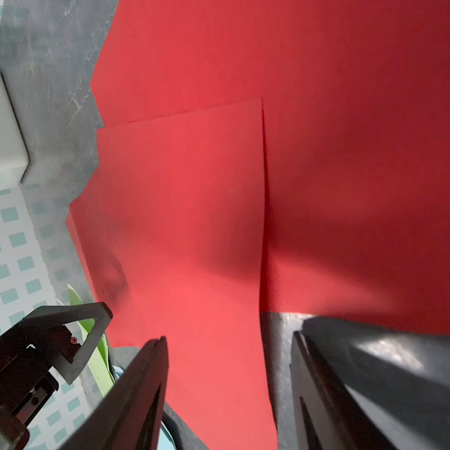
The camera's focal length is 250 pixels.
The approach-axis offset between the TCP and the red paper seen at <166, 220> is 7 centimetres.
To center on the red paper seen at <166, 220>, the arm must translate left.
